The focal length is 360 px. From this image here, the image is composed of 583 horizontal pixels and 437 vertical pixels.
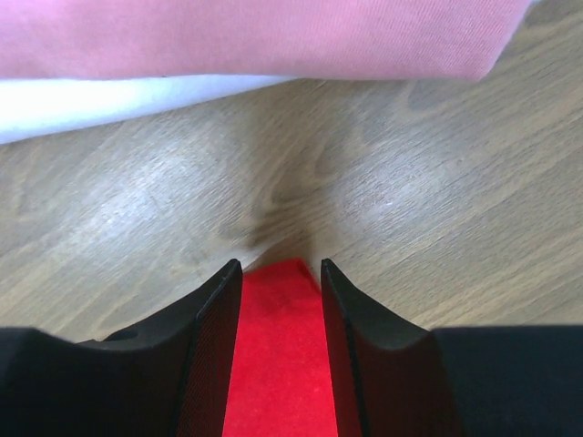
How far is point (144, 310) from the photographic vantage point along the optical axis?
17.3 centimetres

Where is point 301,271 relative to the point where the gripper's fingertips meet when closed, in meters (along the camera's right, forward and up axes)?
(0.010, 0.015, -0.004)

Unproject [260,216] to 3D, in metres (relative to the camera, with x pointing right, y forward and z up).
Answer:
(-0.015, 0.156, 0.002)

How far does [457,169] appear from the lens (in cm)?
14.9

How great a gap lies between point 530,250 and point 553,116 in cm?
5.9

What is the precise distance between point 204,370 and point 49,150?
0.118 metres

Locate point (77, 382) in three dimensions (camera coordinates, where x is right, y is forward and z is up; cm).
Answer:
(-2.7, 4.3, -2.0)

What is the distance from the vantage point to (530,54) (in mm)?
134

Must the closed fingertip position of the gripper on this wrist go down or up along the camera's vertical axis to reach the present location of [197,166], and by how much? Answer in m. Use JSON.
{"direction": "up", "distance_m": 0.042}

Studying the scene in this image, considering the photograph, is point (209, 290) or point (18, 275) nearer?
point (209, 290)

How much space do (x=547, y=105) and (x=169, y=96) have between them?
0.465 ft

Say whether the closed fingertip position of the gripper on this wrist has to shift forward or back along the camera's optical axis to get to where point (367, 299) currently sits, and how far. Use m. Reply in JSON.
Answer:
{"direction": "back", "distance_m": 0.048}

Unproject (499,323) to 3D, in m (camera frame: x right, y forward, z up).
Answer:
(0.102, 0.176, -0.051)

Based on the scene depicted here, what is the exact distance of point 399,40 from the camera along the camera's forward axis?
75mm

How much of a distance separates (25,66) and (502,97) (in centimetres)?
15.5

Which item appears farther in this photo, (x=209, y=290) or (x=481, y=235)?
(x=481, y=235)

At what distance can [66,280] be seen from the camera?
0.167 metres

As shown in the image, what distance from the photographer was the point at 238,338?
17.5 cm

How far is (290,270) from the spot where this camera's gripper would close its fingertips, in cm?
1.6

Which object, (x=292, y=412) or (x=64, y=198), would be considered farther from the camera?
(x=292, y=412)

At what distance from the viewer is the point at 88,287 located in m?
0.168

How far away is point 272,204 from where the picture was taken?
0.154m

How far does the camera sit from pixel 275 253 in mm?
162

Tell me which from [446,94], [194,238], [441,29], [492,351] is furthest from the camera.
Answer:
[194,238]

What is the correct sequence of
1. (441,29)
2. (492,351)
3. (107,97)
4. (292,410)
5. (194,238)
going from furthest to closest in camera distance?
1. (292,410)
2. (194,238)
3. (107,97)
4. (441,29)
5. (492,351)

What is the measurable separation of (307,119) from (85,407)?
12.0 cm

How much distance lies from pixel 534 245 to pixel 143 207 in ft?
0.576
